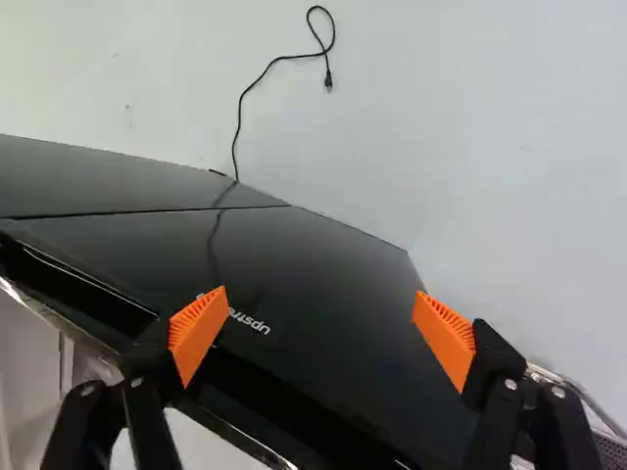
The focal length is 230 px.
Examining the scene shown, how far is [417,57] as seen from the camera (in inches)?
30.17

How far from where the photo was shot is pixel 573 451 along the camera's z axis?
0.077 metres

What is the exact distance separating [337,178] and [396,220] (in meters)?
0.268

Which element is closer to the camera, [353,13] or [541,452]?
[541,452]

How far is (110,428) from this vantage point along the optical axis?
0.336 feet

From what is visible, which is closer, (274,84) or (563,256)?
(563,256)

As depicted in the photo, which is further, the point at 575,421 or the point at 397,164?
the point at 397,164

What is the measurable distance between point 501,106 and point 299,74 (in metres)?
0.691

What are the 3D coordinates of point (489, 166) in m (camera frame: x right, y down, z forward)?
(0.543, -0.260, 0.767)

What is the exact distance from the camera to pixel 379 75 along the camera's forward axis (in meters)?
0.801

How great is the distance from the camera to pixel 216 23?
35.59 inches

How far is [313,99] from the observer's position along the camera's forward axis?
2.828ft

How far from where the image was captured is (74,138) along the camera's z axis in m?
1.199

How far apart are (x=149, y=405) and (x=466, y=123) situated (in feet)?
3.208

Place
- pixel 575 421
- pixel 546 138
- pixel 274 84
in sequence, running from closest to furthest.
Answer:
pixel 575 421, pixel 546 138, pixel 274 84

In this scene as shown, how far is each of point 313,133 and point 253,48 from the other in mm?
407

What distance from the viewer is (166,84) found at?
100.2 centimetres

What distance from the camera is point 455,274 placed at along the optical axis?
2.738 ft

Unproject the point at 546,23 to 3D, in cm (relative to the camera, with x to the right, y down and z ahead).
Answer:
(67.2, -67.7, 66.9)

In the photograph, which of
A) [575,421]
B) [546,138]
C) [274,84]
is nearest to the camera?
[575,421]

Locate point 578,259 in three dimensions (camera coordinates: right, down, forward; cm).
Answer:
(82.6, 4.5, 74.5)

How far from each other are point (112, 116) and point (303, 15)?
1014mm

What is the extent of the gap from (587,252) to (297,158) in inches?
40.62
